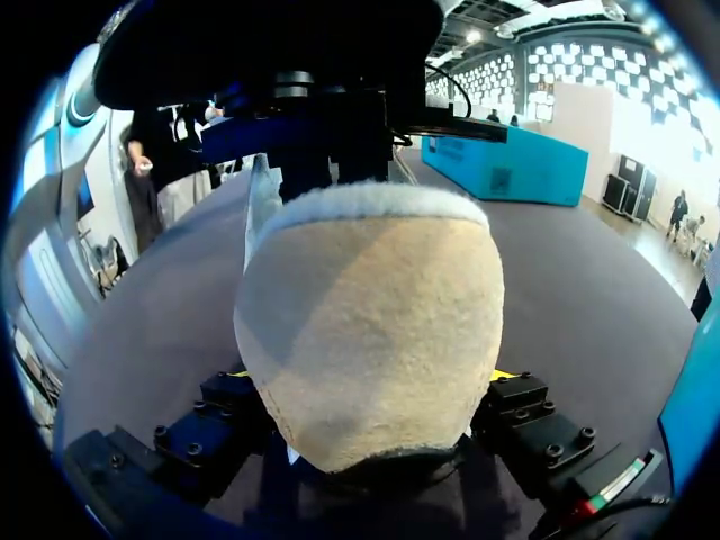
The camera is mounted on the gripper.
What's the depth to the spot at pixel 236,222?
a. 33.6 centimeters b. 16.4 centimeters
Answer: a. 33.6 centimeters
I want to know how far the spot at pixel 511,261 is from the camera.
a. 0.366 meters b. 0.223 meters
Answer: b. 0.223 meters
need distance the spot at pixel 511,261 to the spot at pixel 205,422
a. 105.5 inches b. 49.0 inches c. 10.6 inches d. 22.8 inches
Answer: c. 10.6 inches
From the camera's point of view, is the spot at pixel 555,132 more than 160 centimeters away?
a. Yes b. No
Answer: a. Yes
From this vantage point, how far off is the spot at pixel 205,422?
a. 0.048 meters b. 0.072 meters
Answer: a. 0.048 meters
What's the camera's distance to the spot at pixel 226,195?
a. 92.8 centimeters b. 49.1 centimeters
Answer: b. 49.1 centimeters
